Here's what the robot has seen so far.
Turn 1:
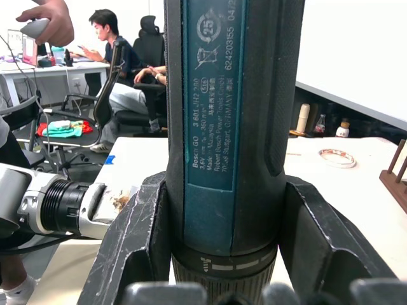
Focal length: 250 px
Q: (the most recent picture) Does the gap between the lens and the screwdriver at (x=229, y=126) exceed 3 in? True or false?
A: false
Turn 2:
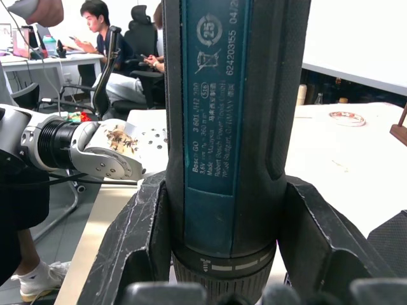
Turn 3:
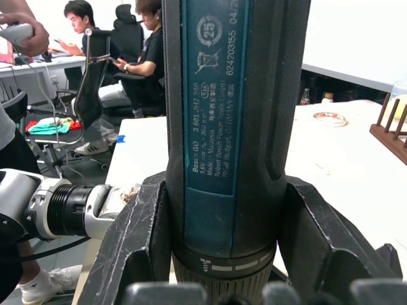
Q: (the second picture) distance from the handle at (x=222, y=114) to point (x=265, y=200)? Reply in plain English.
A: The distance is about 1.1 in.
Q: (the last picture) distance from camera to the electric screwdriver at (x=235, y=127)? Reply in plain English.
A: The depth is 2.4 in.
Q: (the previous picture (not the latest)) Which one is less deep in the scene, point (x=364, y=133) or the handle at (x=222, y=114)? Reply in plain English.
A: The handle at (x=222, y=114) is nearer.
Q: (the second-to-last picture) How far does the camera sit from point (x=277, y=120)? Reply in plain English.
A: It's roughly 2.4 in from the lens.
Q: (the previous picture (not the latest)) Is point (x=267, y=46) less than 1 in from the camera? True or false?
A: false
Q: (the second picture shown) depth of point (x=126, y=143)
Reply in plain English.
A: Its depth is about 9.8 in.
